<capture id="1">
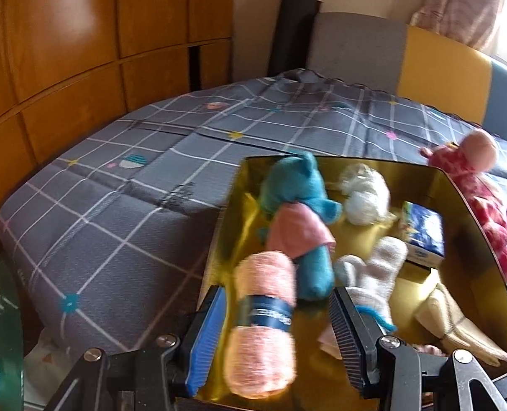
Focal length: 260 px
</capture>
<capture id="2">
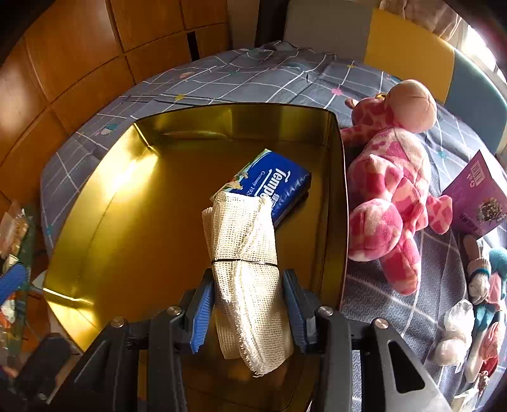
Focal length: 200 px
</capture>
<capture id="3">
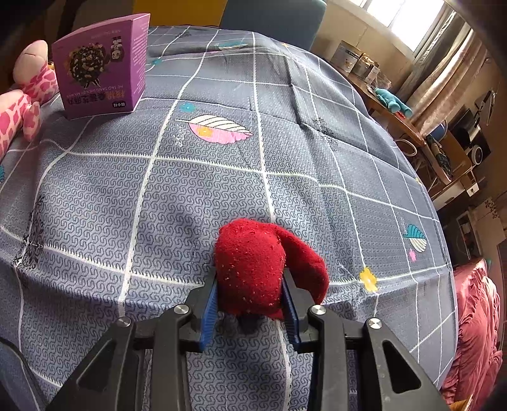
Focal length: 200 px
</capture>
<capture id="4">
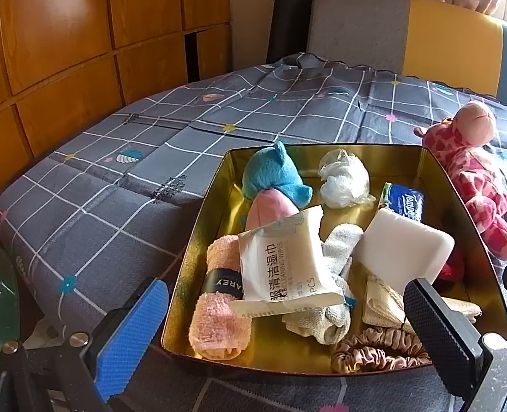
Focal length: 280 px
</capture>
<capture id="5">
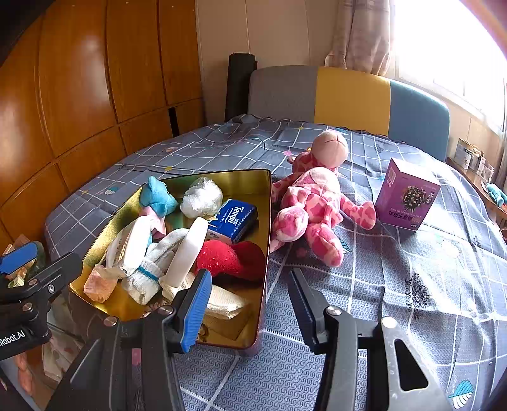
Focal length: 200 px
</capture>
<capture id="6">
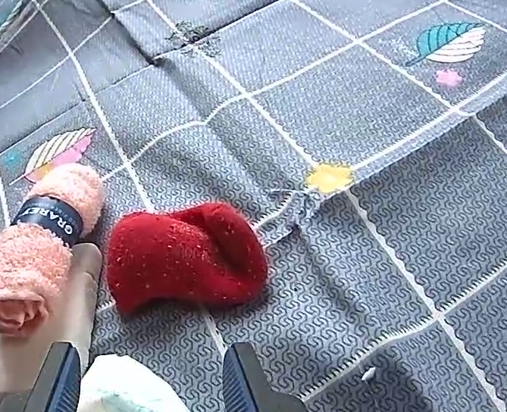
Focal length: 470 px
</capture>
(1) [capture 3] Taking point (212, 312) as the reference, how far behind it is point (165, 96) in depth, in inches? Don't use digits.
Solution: Four inches.
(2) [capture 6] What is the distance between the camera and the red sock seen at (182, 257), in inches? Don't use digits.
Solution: Nine inches.
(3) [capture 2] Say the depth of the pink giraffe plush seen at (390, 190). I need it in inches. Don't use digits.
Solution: Five inches.
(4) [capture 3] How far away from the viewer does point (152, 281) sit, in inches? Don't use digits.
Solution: Four inches.
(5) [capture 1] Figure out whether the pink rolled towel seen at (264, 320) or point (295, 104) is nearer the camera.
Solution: The pink rolled towel seen at (264, 320).
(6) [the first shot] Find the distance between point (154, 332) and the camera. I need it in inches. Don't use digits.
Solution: Eight inches.
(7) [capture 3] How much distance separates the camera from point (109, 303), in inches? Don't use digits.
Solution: Four inches.
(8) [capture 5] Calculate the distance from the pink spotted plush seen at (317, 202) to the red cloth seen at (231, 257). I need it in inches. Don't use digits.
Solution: Five inches.
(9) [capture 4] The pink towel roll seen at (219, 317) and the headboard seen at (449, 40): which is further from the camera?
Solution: The headboard.
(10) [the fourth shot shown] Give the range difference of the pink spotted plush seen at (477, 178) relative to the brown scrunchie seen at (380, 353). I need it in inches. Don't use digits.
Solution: Three inches.
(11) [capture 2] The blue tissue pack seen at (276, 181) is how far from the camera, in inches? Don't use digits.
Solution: Six inches.
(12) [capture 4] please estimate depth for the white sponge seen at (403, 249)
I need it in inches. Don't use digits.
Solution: Eight inches.
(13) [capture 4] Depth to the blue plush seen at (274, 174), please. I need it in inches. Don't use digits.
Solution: Twelve inches.
